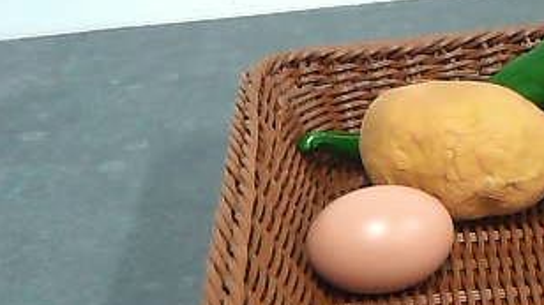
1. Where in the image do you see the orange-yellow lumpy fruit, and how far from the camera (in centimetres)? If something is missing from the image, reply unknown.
463,147, 33.6 centimeters
